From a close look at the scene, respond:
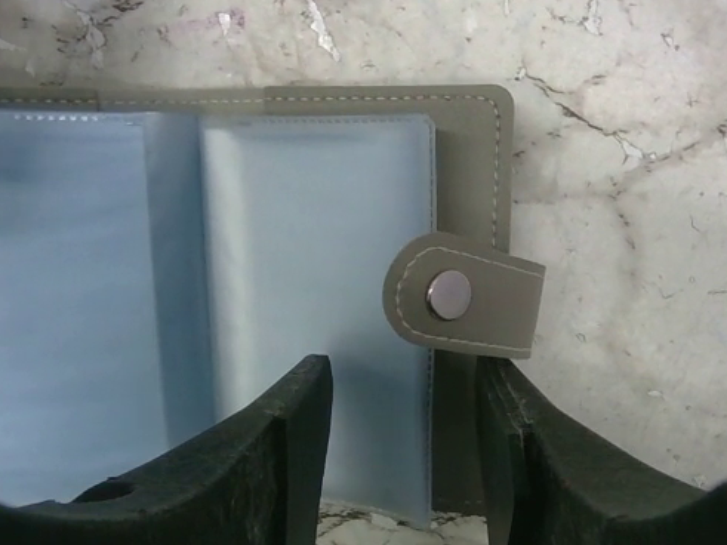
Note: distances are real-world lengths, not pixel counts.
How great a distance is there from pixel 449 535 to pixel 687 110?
0.129m

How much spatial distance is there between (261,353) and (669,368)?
105 mm

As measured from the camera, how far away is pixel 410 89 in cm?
15.7

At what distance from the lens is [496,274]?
135 mm

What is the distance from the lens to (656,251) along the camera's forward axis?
155 mm

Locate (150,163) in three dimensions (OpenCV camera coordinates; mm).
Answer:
(-47, -24, 151)

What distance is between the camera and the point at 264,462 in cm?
9.0

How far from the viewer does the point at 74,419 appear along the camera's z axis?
6.41 inches

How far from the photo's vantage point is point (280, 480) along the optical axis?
0.320 ft

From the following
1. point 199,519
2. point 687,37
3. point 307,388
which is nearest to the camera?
point 199,519

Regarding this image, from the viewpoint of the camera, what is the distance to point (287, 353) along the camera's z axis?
0.527 feet

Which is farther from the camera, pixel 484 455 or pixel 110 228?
pixel 110 228

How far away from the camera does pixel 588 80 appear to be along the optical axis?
0.150 meters

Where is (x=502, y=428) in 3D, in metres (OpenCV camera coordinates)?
(0.023, 0.026, 0.104)

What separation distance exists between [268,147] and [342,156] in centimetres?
1.8

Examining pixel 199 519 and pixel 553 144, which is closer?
pixel 199 519

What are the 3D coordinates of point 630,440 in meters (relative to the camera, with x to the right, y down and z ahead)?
(0.072, 0.045, 0.164)

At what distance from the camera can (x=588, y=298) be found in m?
0.159

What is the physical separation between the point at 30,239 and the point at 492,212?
0.107m

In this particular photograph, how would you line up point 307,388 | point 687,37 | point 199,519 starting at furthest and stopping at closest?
point 687,37
point 307,388
point 199,519

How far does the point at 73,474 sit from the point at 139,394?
27 millimetres

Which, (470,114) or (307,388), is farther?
(470,114)

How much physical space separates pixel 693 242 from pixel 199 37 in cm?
13.3
